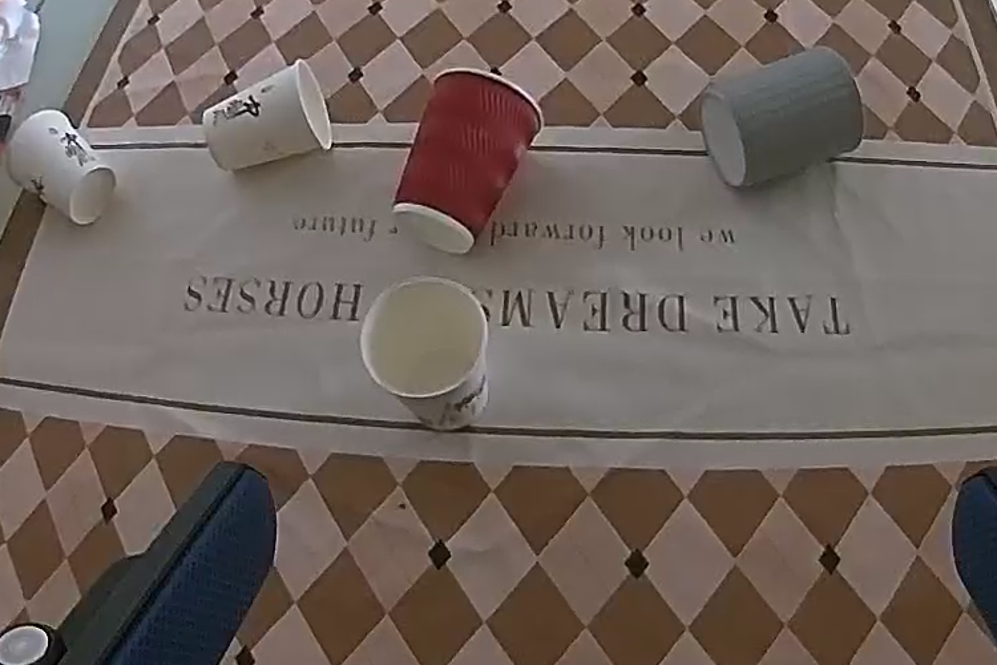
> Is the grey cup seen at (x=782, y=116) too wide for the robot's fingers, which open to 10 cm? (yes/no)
no
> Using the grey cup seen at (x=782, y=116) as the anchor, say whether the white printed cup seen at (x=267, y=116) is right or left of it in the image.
left
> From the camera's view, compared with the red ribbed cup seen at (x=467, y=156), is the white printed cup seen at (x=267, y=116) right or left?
left
